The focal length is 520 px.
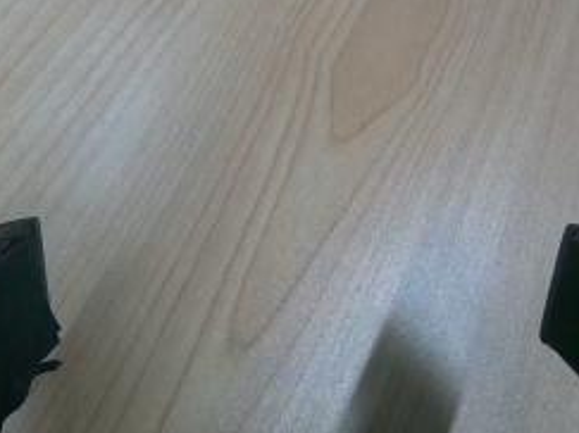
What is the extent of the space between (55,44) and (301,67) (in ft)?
0.211

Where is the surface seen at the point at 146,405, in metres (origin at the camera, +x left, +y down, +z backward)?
(0.028, 0.038, -0.100)

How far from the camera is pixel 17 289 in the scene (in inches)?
2.76

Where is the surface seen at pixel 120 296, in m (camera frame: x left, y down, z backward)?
(0.036, 0.017, -0.107)

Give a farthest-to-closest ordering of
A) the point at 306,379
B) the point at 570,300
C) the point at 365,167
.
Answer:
the point at 365,167 → the point at 306,379 → the point at 570,300

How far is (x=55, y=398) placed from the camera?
3.80 inches

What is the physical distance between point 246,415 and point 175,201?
0.050 meters

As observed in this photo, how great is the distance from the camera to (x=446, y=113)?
14.6 centimetres

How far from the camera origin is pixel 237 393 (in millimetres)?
105

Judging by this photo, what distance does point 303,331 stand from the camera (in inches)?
4.45

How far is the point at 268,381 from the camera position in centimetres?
10.7

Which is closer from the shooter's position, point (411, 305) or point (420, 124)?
point (411, 305)

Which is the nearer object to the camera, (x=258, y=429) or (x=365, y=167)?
(x=258, y=429)

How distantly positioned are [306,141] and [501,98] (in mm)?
61

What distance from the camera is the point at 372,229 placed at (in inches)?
5.00

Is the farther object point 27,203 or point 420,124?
point 420,124

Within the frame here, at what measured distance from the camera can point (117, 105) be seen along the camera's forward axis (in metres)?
0.125

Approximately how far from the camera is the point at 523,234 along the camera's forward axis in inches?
5.35

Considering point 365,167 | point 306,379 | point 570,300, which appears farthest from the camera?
point 365,167

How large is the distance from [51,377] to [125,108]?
0.065 metres

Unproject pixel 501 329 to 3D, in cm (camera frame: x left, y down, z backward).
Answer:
(-4.9, 2.6, -12.4)

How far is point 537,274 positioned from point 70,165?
11.6 centimetres

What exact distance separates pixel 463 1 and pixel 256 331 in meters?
0.124
